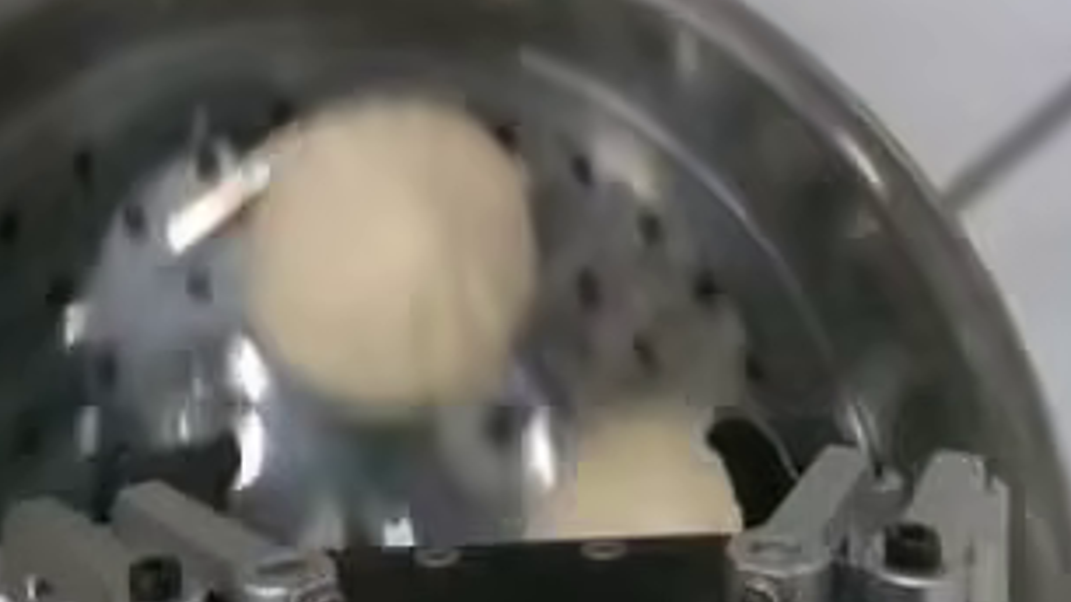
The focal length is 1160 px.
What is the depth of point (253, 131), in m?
0.311
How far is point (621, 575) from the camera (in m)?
0.156
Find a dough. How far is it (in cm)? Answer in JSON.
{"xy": [390, 232], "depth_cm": 27.2}
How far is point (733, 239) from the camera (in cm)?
30.2
